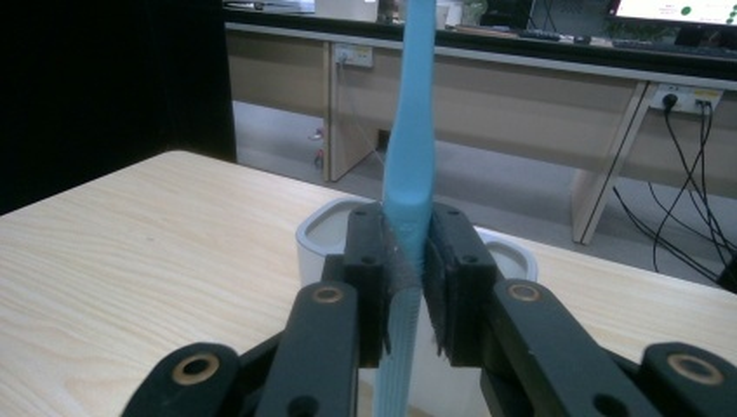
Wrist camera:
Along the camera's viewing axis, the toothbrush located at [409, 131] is 7.8 centimeters out.
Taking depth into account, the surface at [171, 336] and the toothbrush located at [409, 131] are 31.2 centimeters apart.
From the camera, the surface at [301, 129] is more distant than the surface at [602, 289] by 213.2 centimeters.
